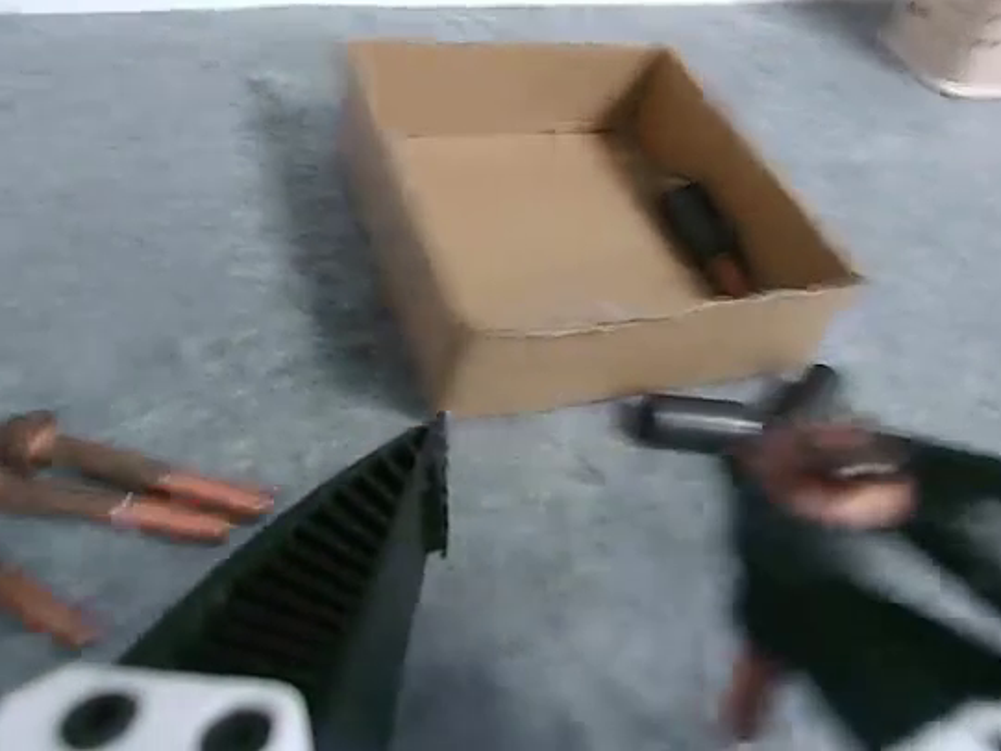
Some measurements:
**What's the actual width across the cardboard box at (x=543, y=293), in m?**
0.137 m

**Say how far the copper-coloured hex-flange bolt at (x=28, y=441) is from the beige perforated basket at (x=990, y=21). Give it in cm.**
44.3 cm

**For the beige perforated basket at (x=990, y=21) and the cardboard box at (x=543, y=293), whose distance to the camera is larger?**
the beige perforated basket

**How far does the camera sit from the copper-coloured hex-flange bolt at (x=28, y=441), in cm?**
20.3 cm

